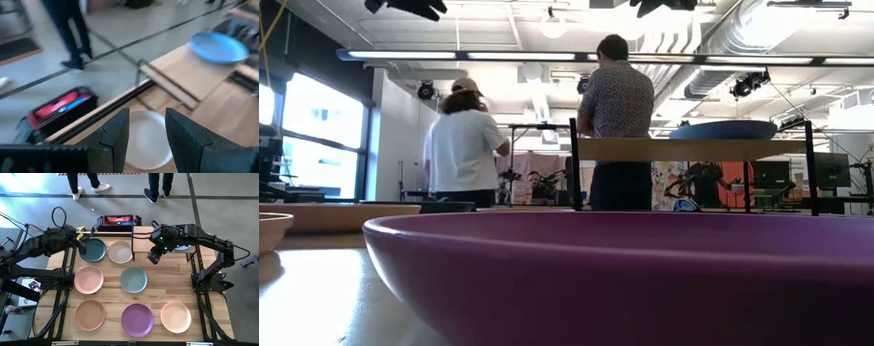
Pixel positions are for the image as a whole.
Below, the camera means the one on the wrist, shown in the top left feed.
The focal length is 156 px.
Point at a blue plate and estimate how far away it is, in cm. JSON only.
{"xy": [219, 47], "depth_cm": 61.2}
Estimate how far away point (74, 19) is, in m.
1.66
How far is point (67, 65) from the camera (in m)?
1.97
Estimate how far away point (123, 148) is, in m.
0.08
